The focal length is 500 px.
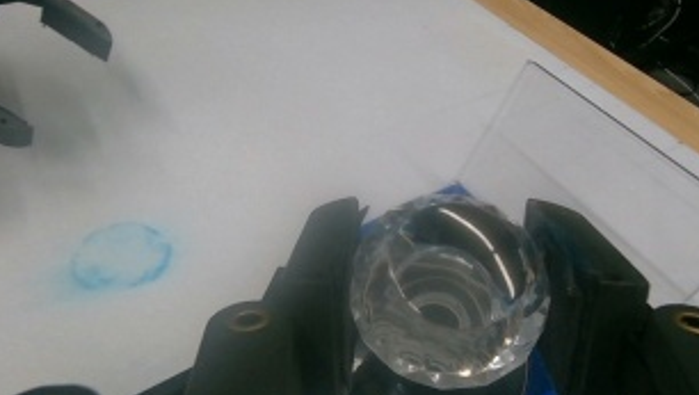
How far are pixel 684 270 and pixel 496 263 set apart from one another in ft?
0.60

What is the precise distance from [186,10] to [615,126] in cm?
37.6

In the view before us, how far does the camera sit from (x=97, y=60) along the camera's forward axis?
39.8cm

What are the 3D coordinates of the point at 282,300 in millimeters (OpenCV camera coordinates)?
(-10, 16, 76)

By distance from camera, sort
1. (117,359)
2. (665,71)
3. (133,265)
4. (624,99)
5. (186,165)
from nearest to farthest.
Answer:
(117,359)
(133,265)
(186,165)
(624,99)
(665,71)

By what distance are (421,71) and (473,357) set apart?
366mm

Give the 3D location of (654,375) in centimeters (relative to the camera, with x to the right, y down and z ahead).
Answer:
(4.2, 2.4, 6.2)

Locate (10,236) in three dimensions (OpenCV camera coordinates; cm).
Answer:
(-17.9, 2.1, 28.1)

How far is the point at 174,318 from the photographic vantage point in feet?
0.82

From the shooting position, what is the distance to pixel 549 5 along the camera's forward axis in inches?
56.56

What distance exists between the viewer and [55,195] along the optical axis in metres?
0.30

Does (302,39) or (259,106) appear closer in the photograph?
(259,106)

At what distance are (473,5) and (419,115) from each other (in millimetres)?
205

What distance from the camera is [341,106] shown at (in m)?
0.38

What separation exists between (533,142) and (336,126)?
0.15 meters

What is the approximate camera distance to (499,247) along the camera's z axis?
8.6cm

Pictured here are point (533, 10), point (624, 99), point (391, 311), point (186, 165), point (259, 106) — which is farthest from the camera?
point (533, 10)

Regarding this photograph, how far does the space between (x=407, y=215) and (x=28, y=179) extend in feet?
0.97

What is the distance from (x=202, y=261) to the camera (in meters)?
0.27

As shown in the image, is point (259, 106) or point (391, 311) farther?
point (259, 106)

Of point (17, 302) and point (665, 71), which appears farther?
point (665, 71)

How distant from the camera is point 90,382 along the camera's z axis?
0.23 m

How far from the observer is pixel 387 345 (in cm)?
8.0
